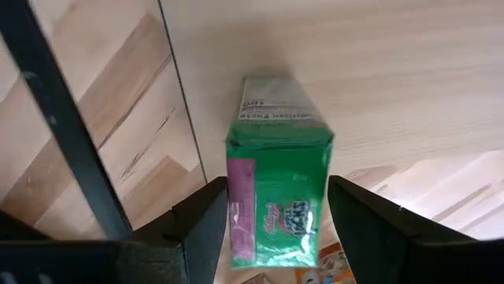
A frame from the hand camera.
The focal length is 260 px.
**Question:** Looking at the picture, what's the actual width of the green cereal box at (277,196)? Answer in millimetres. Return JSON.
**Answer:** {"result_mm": 39}

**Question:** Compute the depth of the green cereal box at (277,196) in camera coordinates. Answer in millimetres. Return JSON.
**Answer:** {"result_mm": 103}

